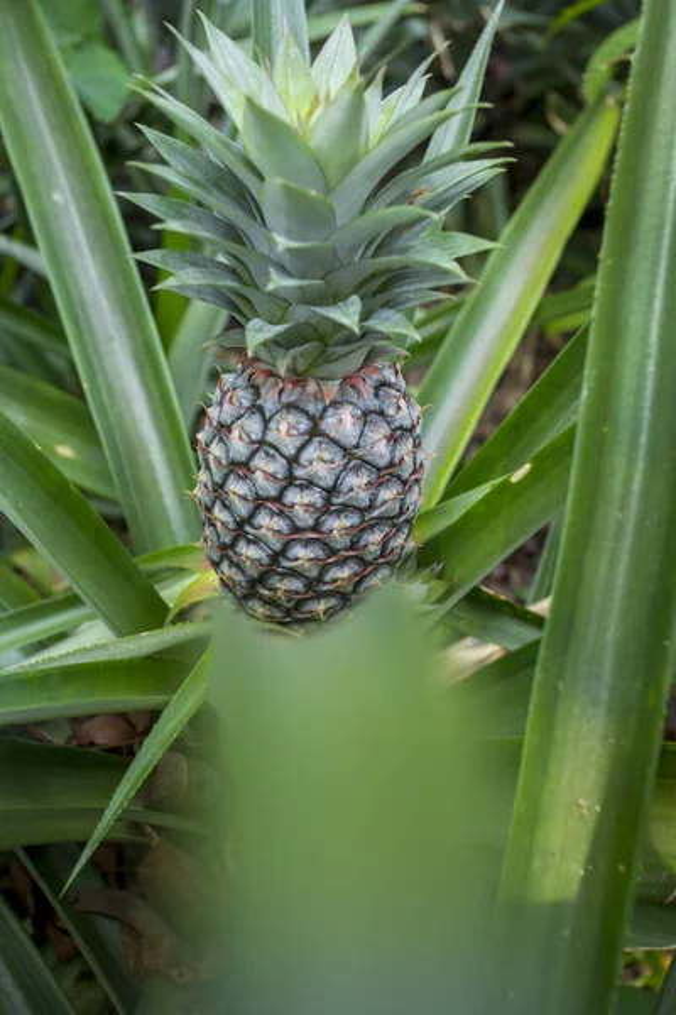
- For this image, determine the depth of the pineapple at pixel x=311, y=308.
- 64.4 centimeters
- does the green leaf at pixel x=509, y=293 exceed 60 centimeters in distance from the camera
- yep
- Give me the direct distance from the green leaf at pixel x=509, y=293 to the pineapple at pixel x=311, y=308.
- 23.1 centimeters
- I wonder if pixel x=399, y=685 is further away from the camera than pixel x=284, y=460.
- nope
- What depth would a depth sensor at the camera report for pixel x=360, y=513?
- 68.9 centimeters
- the depth at pixel x=436, y=836?
- 40.4 centimeters
- distance from pixel x=399, y=685 to pixel x=360, y=513?
- 29.7 centimeters
